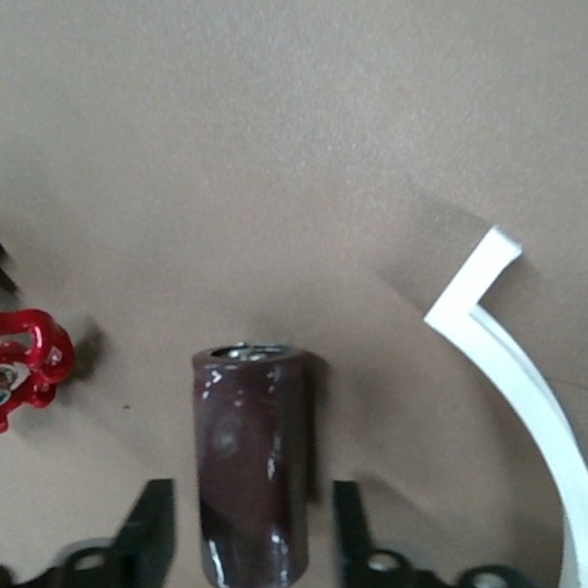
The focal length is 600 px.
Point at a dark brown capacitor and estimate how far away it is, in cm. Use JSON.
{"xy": [249, 387], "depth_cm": 14.5}
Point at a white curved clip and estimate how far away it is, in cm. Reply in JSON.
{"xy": [458, 317], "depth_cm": 13.3}
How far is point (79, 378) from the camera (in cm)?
19.4
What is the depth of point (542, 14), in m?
0.143
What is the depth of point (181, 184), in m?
0.176
